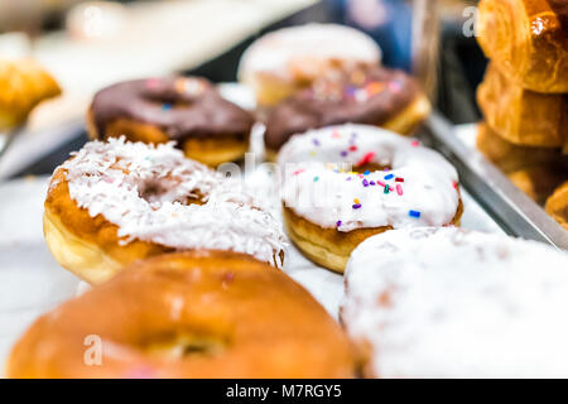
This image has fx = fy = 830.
Query: Is the white glazed donut at (x=148, y=208) farther from the camera than the chocolate glazed donut at (x=173, y=116), or is it the other way around?
Result: The chocolate glazed donut.
Query: Longest side of the donut at (x=187, y=326) — how long?
Result: About 9.8 centimeters.
Query: What is the real-world size of the white glazed donut at (x=148, y=208) at its longest?
Result: About 8.5 centimeters.
Query: How much is the distance from the donut at (x=187, y=326) to the chocolate glazed donut at (x=173, y=116)?
Result: About 18.0 centimeters.
